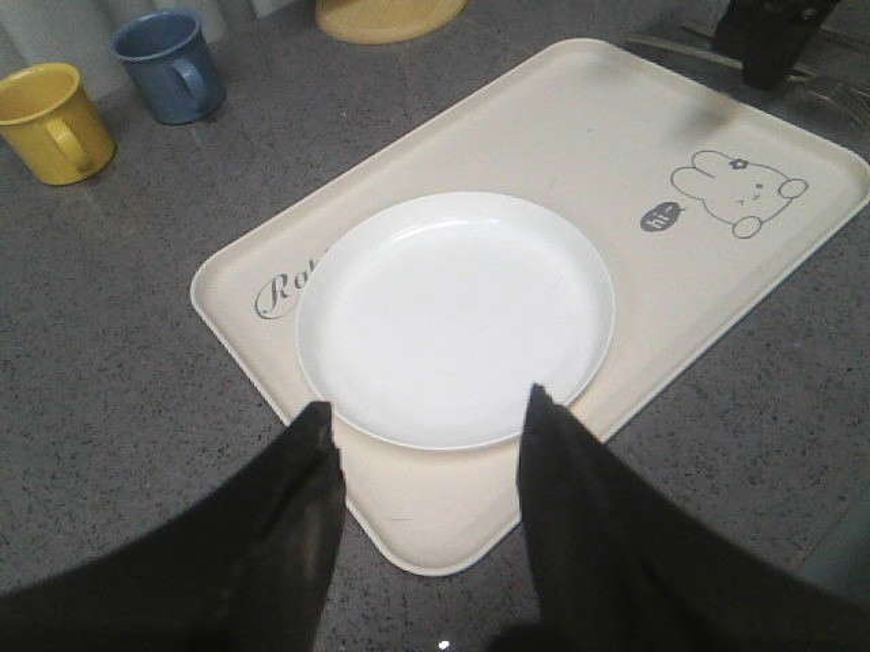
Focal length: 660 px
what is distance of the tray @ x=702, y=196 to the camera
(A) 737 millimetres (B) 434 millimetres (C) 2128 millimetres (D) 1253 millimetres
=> B
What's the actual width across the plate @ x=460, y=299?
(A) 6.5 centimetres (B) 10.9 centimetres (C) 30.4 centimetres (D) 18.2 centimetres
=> D
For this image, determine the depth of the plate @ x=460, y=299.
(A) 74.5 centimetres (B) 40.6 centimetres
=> B
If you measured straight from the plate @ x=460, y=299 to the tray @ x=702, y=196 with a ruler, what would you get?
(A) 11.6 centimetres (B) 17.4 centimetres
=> B
